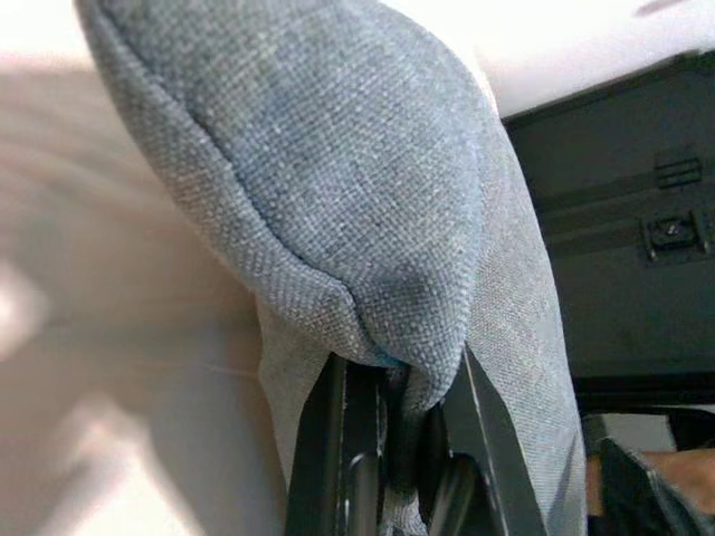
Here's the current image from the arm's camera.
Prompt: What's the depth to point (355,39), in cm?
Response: About 6.3 cm.

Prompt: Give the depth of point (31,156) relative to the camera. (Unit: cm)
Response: About 12.9 cm.

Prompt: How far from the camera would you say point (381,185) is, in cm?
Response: About 6.3 cm.

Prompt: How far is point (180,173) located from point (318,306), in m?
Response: About 0.025 m.

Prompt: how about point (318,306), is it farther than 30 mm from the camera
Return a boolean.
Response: True

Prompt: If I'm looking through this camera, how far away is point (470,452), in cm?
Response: About 6.5 cm.

